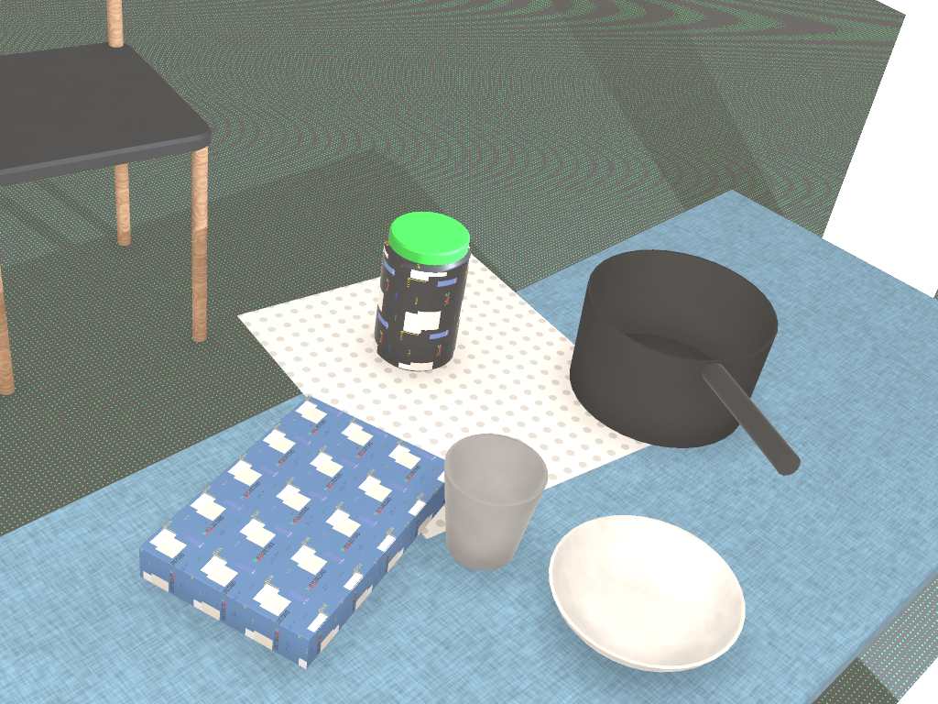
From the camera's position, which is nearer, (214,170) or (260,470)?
(260,470)

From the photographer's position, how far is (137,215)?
269.0cm

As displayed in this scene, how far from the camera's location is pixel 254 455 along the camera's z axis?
1.07 meters

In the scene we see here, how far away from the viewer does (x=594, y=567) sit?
1057 mm

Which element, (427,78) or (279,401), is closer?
(279,401)

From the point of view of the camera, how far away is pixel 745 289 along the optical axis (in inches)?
50.43

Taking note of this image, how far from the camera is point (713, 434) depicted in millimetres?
1221

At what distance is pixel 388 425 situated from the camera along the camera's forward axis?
3.883ft

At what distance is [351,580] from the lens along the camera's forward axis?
0.97 meters

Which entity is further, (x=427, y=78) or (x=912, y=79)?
(x=427, y=78)

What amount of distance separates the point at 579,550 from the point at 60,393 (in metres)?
1.42

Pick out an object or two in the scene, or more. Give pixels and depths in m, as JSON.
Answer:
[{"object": "bowl", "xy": [646, 593], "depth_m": 1.049}, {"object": "jar", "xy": [421, 291], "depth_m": 1.188}]

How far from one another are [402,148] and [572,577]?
222.3 centimetres

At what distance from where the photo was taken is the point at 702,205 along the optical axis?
1.64 meters

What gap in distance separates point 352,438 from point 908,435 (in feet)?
2.02

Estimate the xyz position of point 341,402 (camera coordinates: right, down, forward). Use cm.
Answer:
(-13.0, 5.2, 120.1)

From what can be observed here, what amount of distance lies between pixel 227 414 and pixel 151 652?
129.1cm

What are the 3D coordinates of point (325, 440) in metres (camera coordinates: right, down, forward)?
(-0.133, 0.082, 1.099)
